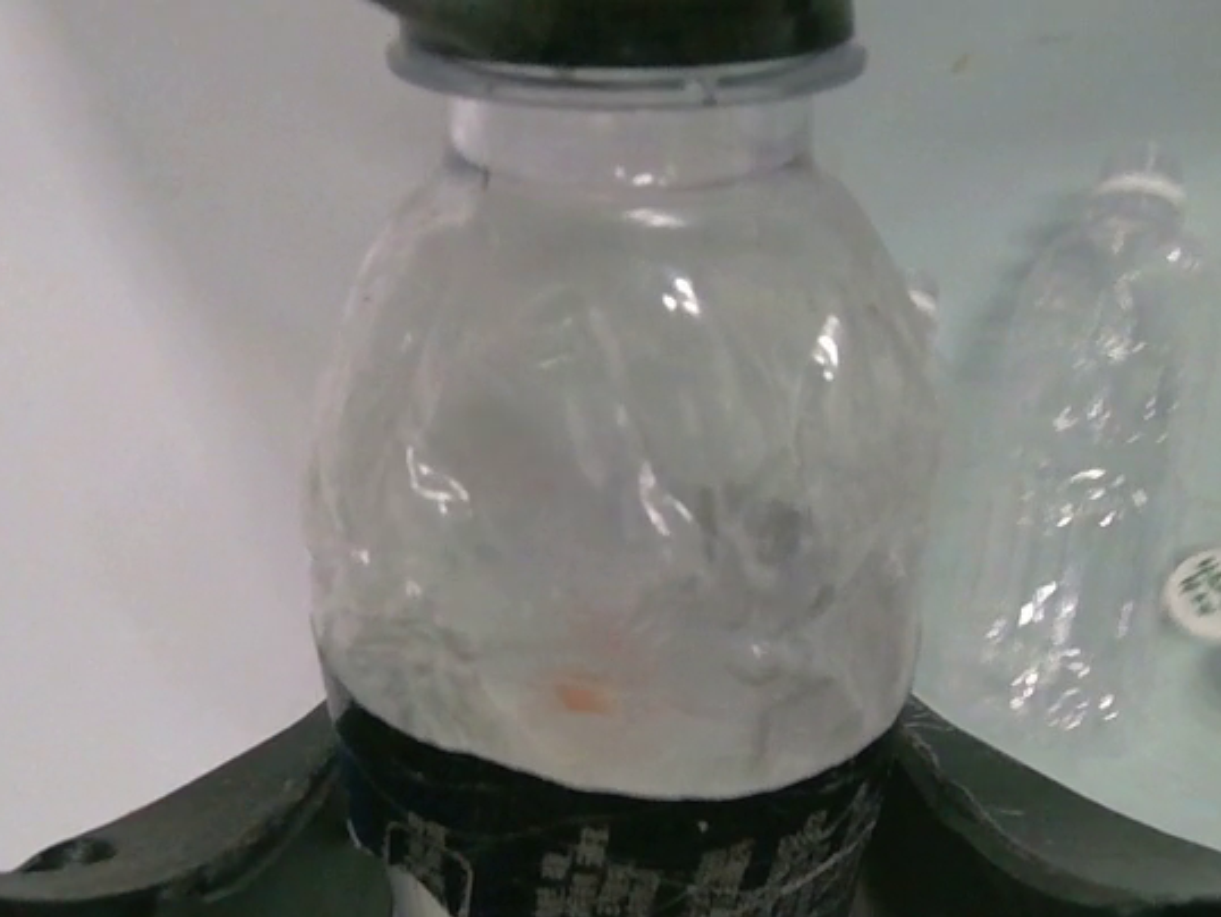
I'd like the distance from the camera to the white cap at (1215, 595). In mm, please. 302 mm.
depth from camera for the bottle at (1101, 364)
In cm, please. 36.6 cm.
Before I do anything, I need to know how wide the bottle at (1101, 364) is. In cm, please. 7.6 cm.
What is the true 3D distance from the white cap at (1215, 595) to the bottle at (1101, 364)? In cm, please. 10.6 cm.
